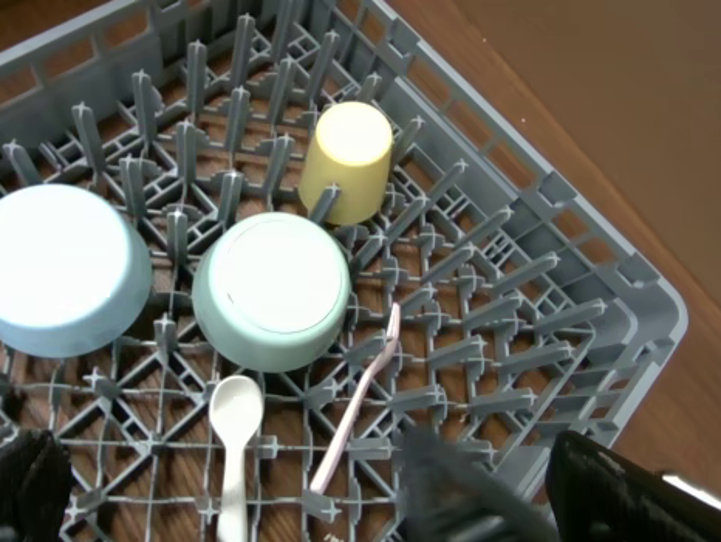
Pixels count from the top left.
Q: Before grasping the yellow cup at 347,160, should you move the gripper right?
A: yep
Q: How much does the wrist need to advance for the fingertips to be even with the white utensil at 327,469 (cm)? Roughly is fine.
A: roughly 20 cm
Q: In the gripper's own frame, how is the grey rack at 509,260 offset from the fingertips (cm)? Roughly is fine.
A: 19 cm right / 13 cm down / 37 cm forward
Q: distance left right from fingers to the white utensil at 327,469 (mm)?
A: 13 mm right
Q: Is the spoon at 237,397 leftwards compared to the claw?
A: yep
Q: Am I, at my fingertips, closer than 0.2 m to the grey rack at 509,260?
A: nope
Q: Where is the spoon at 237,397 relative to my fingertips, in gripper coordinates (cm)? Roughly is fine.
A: 5 cm left / 17 cm down / 22 cm forward
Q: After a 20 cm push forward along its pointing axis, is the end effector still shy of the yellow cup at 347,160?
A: yep
